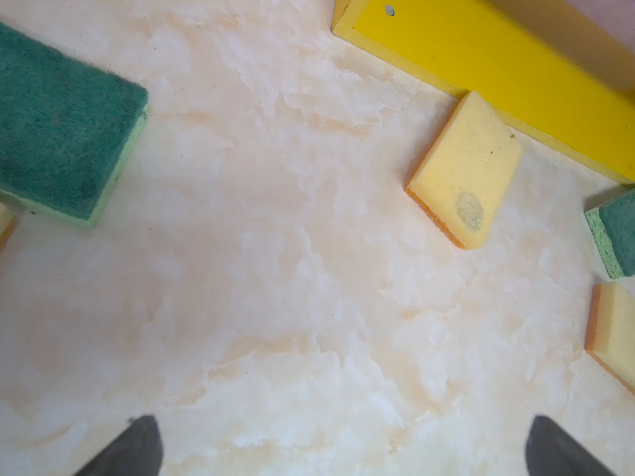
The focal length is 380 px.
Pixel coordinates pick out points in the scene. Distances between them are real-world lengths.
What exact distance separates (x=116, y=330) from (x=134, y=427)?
0.370 ft

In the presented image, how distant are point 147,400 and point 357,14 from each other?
26.2cm

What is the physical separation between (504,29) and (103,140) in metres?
0.376

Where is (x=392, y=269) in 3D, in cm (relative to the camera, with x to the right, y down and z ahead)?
(5.4, 2.0, 26.5)

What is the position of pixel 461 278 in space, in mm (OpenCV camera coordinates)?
(112, 29, 290)

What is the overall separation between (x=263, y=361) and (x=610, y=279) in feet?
1.196

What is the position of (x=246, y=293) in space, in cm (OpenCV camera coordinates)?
(-4.0, 2.9, 22.0)

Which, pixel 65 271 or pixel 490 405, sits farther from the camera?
pixel 490 405

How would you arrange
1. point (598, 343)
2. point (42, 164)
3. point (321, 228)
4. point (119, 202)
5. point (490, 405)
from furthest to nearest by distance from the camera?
point (598, 343)
point (490, 405)
point (321, 228)
point (119, 202)
point (42, 164)

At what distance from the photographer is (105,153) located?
187 millimetres

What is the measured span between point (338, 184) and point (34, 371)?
18.5 centimetres

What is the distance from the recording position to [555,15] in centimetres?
41.6

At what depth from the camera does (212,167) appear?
0.227m

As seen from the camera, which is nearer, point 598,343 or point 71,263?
point 71,263

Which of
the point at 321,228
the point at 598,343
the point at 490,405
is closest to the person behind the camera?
the point at 321,228

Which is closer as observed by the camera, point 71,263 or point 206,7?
point 71,263

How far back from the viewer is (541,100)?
367 mm

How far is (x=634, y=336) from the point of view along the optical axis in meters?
0.331

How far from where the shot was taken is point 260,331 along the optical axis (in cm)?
21.9

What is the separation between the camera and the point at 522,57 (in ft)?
1.207

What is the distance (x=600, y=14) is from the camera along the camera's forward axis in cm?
50.2

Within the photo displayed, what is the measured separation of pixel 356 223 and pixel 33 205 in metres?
0.174

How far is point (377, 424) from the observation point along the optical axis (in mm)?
236
